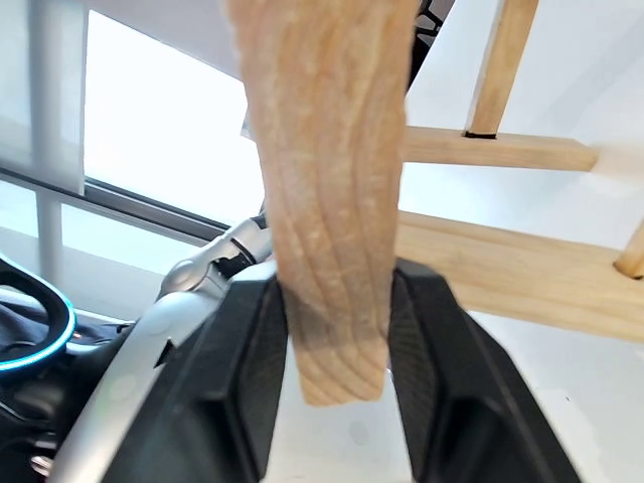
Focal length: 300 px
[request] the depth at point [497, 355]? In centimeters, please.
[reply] About 6.2 cm.
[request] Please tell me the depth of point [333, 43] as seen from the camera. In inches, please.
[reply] Estimated at 2.5 in.
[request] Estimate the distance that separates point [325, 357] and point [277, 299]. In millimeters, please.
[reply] Just about 29 mm.
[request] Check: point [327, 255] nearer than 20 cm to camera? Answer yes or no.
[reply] Yes
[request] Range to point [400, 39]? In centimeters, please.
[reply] 6.4 cm from the camera.
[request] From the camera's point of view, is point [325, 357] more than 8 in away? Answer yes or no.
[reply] No
